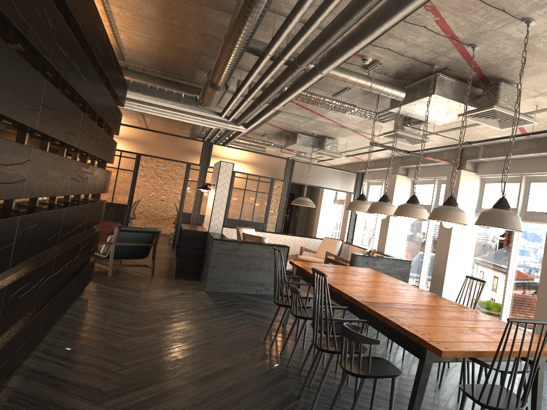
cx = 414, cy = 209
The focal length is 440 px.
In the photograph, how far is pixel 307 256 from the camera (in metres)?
10.0

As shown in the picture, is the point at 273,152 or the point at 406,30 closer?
the point at 406,30

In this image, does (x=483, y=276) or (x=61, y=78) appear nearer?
(x=61, y=78)

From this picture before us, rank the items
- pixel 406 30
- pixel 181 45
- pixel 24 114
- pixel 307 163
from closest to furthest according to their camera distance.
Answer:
pixel 24 114 → pixel 406 30 → pixel 181 45 → pixel 307 163

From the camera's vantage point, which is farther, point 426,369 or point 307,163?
point 307,163

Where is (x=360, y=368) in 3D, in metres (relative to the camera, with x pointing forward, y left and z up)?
(3.02, 0.36, -1.08)

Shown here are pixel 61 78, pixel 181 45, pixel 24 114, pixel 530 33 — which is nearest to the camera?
pixel 24 114

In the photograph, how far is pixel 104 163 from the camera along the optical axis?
9.61 m

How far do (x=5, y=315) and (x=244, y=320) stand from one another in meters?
3.15

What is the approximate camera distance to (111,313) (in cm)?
496

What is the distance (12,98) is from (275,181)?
14.3 m

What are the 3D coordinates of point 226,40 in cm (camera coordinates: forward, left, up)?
(392, 166, 149)

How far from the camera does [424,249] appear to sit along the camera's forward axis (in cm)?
990

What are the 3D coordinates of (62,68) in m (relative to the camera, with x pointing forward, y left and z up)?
(2.74, 2.17, 0.87)

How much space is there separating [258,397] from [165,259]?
23.6ft

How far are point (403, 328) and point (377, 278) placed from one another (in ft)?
7.76

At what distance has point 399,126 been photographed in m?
6.34

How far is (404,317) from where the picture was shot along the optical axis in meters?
3.33

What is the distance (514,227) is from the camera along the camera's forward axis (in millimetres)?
3057

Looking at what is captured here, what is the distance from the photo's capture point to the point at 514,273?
7453mm

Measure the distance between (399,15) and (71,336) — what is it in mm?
4083

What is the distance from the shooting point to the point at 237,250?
7040 mm

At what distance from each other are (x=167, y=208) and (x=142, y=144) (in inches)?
199
